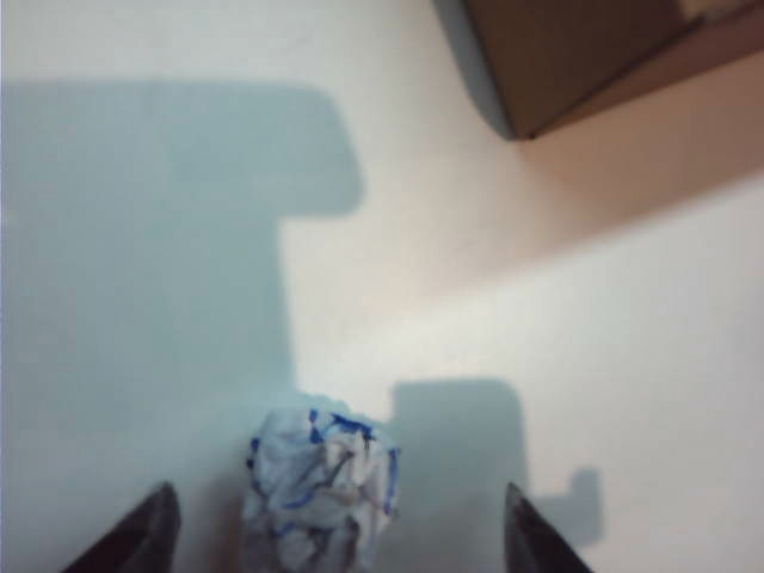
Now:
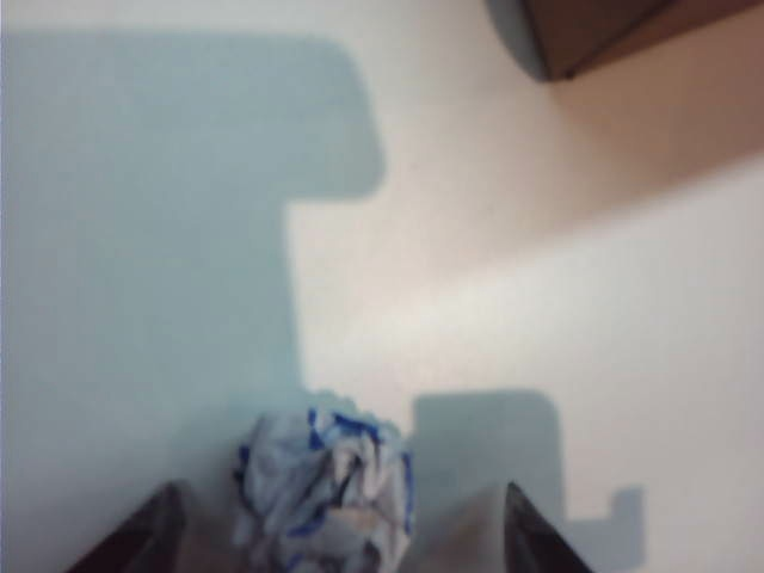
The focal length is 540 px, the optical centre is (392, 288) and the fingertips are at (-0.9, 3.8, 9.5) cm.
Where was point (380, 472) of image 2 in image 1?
[368, 463]
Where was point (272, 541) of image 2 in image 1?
[271, 514]
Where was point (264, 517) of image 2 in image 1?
[268, 497]
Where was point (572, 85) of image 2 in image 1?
[535, 144]
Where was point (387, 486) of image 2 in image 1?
[373, 474]
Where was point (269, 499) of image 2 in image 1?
[273, 482]
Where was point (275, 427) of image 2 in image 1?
[280, 422]
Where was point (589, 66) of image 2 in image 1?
[550, 128]
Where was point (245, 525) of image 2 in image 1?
[253, 504]
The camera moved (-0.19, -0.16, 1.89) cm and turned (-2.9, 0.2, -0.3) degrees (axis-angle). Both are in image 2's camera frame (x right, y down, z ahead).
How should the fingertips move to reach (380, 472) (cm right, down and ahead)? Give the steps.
Same point in image 1: (368, 463)
Lens distortion: small
With the camera's turn undone = (368, 463) rotated by (2.9, -0.2, 0.3) degrees = (366, 433)
Shift in y = 433 − 472 = -39 px
Pixels from centre = 433 − 288 = 145 px
Depth = (focal length × move down − pixels from centre × move ahead) ÷ shift = (540 × (-0.16) − 145 × 1.89) ÷ (-39) = (-86.4 − 274.05) ÷ (-39) = -360.45 ÷ (-39) = 9.2 cm
Right of the camera = (x − centre x) × depth ÷ focal length = (380 − 392) × 9.2 ÷ 540 = -0.2 cm
Down from the camera = (y − centre y) × depth ÷ focal length = (472 − 288) × 9.2 ÷ 540 = 3.1 cm
From the fingertips = (right, down, depth) − fingertips = (-0.2, 3.1, 9.2) − (-0.9, 3.8, 9.5) = (0.7, -0.7, -0.3) cm
Between the fingers? yes
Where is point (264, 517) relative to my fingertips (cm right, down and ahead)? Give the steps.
Same point in image 1: (268, 497)
Lens distortion: small
With the camera's turn undone = (268, 497) rotated by (2.9, -0.2, 0.3) degrees = (267, 466)
Shift in y = 466 − 517 = -51 px
Pixels from centre = 466 − 288 = 178 px
Depth = (focal length × move down − pixels from centre × move ahead) ÷ shift = (540 × (-0.16) − 178 × 1.89) ÷ (-51) = (-86.4 − 336.42) ÷ (-51) = -422.82 ÷ (-51) = 8.3 cm
Right of the camera = (x − centre x) × depth ÷ focal length = (264 − 392) × 8.3 ÷ 540 = -2.0 cm
Down from the camera = (y − centre y) × depth ÷ focal length = (517 − 288) × 8.3 ÷ 540 = 3.5 cm
From the fingertips = (right, down, depth) − fingertips = (-2.0, 3.5, 8.3) − (-0.9, 3.8, 9.5) = (-1.1, -0.3, -1.2) cm
Between the fingers? yes
